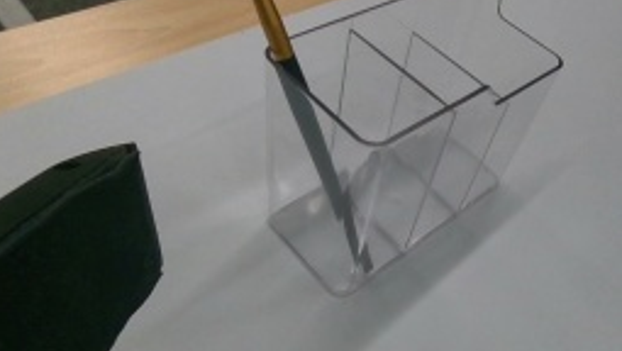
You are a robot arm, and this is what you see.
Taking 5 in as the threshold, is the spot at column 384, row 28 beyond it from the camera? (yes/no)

Yes

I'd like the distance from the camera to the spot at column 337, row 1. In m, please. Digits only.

0.411

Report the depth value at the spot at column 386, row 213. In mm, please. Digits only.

210

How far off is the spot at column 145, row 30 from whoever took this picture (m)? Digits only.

0.403

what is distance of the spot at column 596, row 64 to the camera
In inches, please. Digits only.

15.1

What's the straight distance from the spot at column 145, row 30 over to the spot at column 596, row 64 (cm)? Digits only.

33.4

